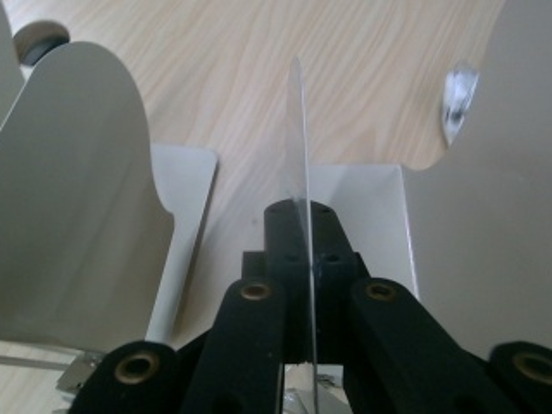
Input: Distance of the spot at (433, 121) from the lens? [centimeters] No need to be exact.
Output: around 29 cm
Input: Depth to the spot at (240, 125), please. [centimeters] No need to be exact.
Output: around 28 cm
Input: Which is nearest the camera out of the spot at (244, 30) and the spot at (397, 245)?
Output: the spot at (397, 245)
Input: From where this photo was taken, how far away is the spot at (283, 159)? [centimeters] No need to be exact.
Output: around 27 cm
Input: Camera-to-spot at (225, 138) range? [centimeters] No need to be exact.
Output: around 28 cm
